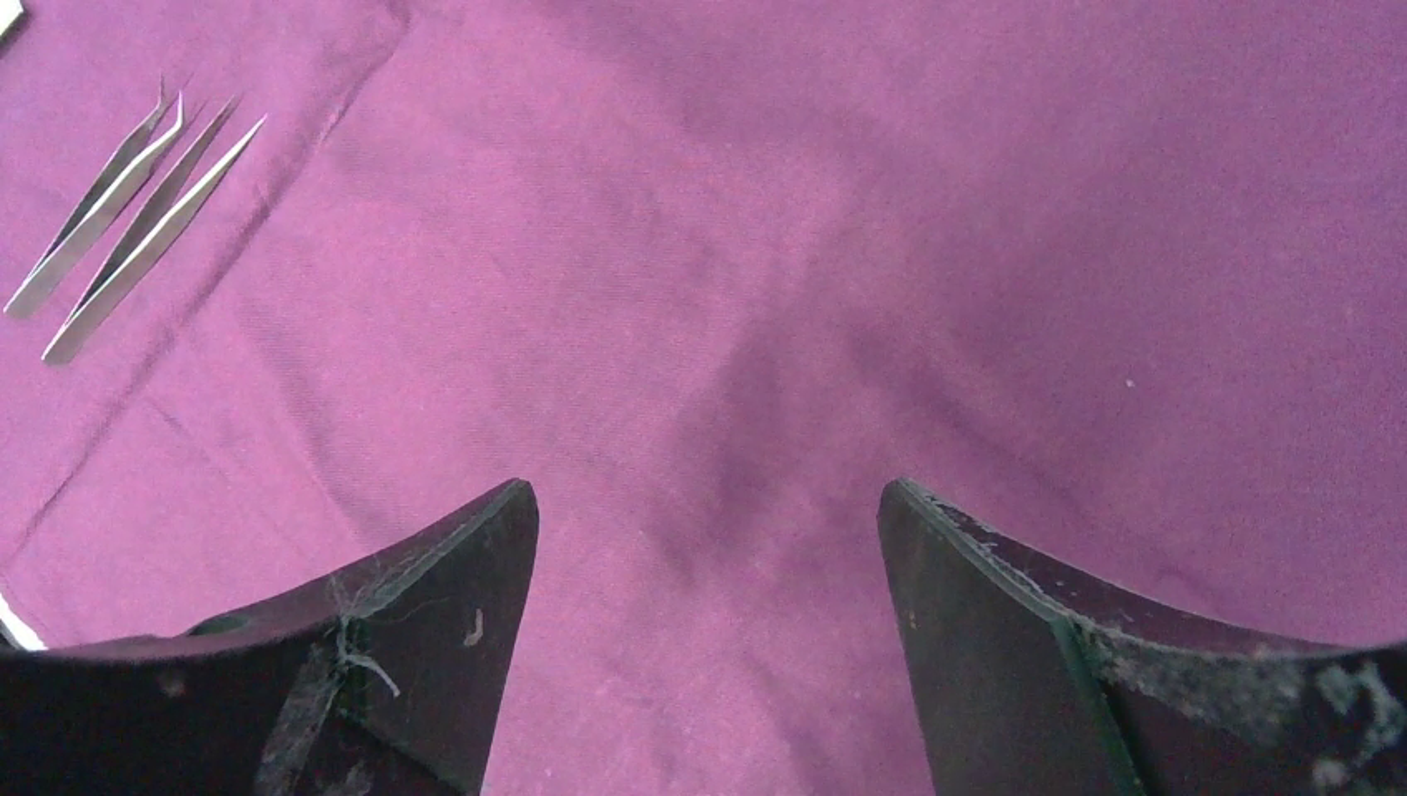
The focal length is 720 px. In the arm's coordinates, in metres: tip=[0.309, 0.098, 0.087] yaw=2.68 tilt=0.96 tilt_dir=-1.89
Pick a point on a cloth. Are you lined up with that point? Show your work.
Cloth: at (701, 261)
Going straight down, the gripper lands at: (760, 482)
Gap right in the picture ≈ -0.019 m
Gap up in the picture ≈ 0.072 m
Picture right, in the arm's axes = (cos(yaw), sin(yaw)) = (cos(2.68), sin(2.68)) = (-0.895, 0.445)
Picture up, in the arm's axes = (-sin(yaw), cos(yaw)) = (-0.445, -0.895)
Move = gap right × picture right + gap up × picture up = -0.019 × (-0.895, 0.445) + 0.072 × (-0.445, -0.895) = (-0.015, -0.073) m
Target = tip + move = (0.309, 0.098) + (-0.015, -0.073) = (0.294, 0.025) m
Distance to move = √((-0.015)² + (-0.073)²) = 0.075 m
Lined up (within 0.02 m)? 0.075 ≥ 0.02, so no
